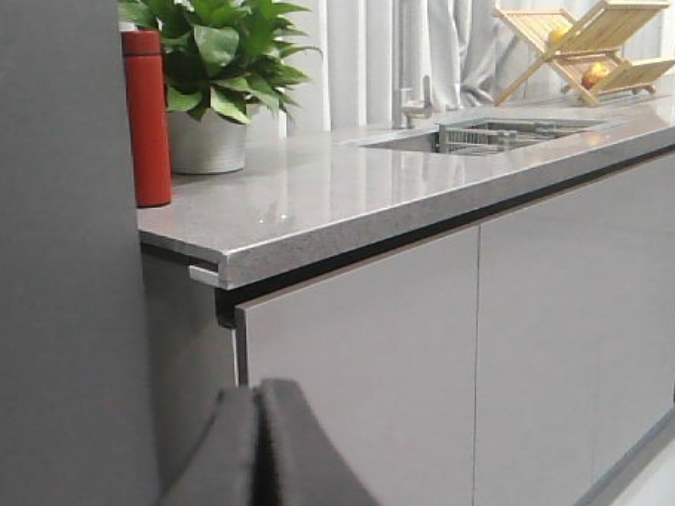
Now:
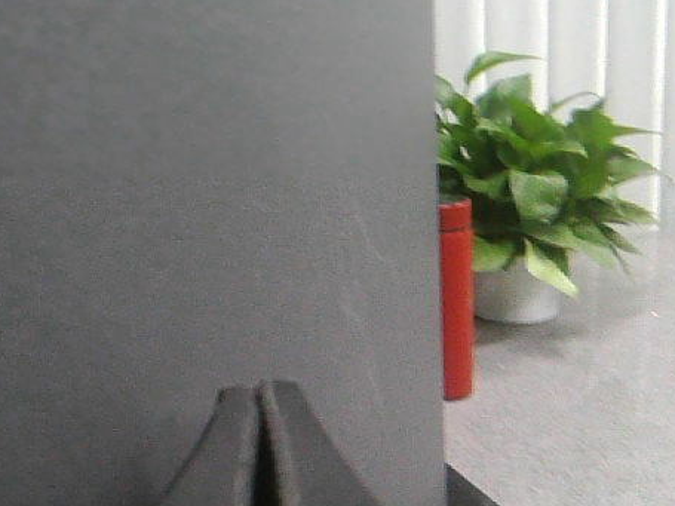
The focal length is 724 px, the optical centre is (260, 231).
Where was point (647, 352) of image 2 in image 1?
[309, 178]
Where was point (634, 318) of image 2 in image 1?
[303, 165]
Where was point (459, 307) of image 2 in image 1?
[152, 124]
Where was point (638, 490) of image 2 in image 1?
[288, 226]
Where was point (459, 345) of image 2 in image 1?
[155, 158]
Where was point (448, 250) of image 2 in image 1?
[139, 69]
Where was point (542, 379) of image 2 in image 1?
[227, 194]
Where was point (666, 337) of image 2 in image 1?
[325, 171]
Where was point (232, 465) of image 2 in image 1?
on the gripper
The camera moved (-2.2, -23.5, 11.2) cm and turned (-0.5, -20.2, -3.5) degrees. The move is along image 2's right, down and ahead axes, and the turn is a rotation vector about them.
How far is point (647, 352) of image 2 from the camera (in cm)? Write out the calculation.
Match in image 1: (309, 178)
Lens distortion: small
Without the rotation = (309, 178) rotated by (0.5, 20.2, 3.5) degrees = (587, 178)
Disparity in y = 178 − 352 = -174 px
Pixels from centre = 178 − 231 = -53 px
Depth = (focal length × move down − pixels from centre × move ahead) / disparity = (724 × (-23.5) − (-53) × 11.2) / (-174) = (-17014 − (-593.6)) / (-174) = -16420.4 / (-174) = 94.4 cm
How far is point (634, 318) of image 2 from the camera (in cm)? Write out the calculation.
Match in image 1: (303, 165)
Lens distortion: small
Without the rotation = (303, 165) rotated by (0.5, 20.2, 3.5) degrees = (581, 164)
Disparity in y = 164 − 318 = -154 px
Pixels from centre = 164 − 231 = -67 px
Depth = (focal length × move down − pixels from centre × move ahead) / disparity = (724 × (-23.5) − (-67) × 11.2) / (-154) = (-17014 − (-750.4)) / (-154) = -16263.6 / (-154) = 105.6 cm
